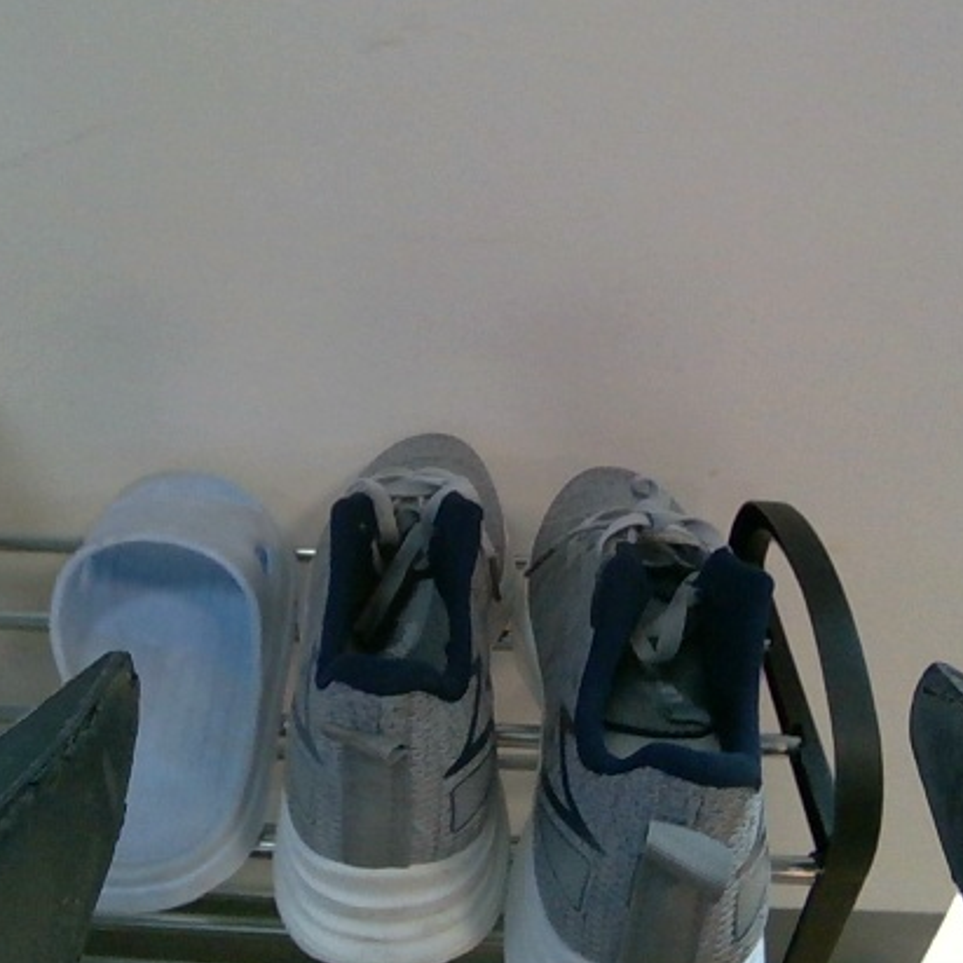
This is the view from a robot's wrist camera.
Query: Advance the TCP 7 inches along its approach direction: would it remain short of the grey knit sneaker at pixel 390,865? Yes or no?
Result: no
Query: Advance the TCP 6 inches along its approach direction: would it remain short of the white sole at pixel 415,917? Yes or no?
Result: no
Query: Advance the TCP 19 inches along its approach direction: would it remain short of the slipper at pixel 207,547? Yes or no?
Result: no
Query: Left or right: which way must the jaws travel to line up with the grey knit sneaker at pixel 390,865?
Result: The answer is left.
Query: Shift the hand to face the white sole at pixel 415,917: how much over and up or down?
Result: Approximately 0.7 inches to the left and 7.5 inches down.
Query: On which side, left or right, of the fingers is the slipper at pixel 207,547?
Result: From what I can see, left.
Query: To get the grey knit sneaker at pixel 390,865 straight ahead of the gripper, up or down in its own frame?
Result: In gripper coordinates, the vertical direction toward the grey knit sneaker at pixel 390,865 is down.
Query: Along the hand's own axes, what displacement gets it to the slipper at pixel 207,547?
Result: The fingertips will meet the slipper at pixel 207,547 after a gripper-frame move of 4.1 inches to the left, 5.5 inches down and 9.0 inches forward.
